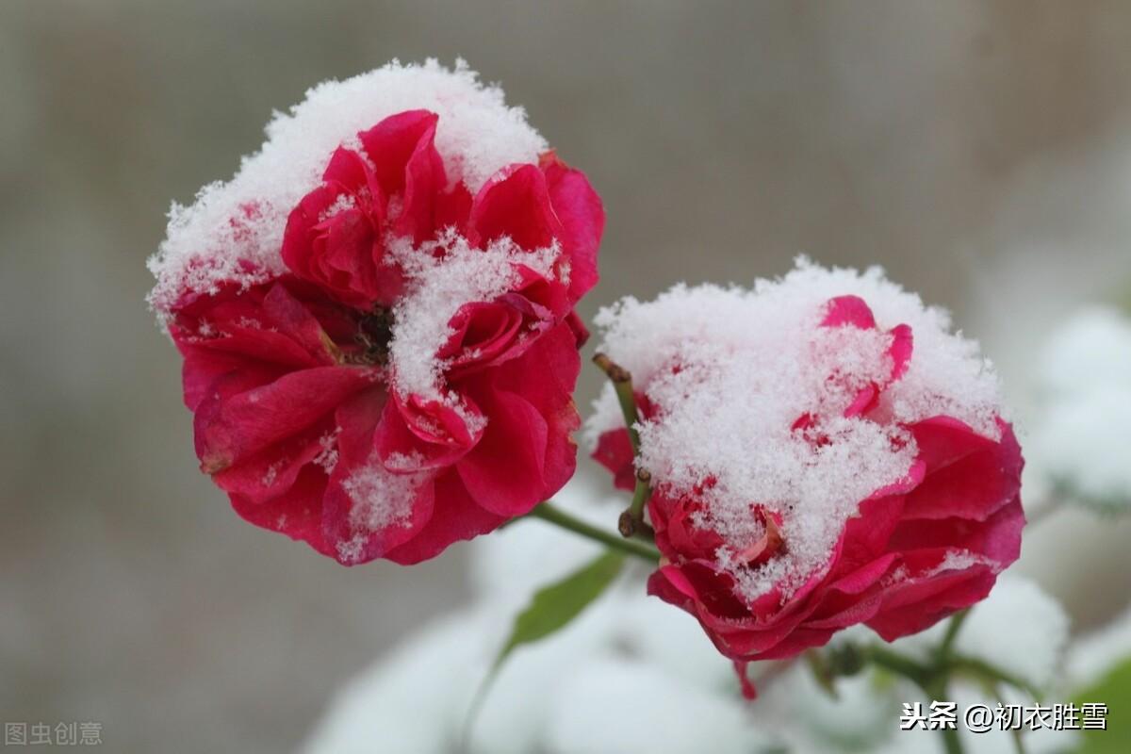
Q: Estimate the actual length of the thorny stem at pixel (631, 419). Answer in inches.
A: 0.8 inches.
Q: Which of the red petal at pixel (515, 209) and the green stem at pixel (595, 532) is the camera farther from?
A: The green stem.
